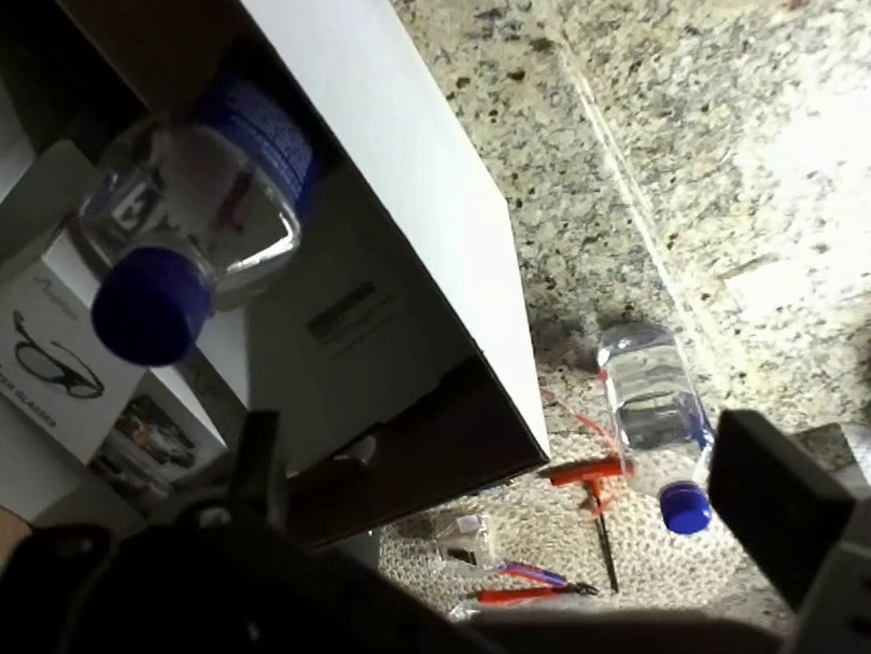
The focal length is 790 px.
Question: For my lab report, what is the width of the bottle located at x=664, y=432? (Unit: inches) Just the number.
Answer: 2.5

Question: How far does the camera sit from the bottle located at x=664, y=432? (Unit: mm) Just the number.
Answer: 572

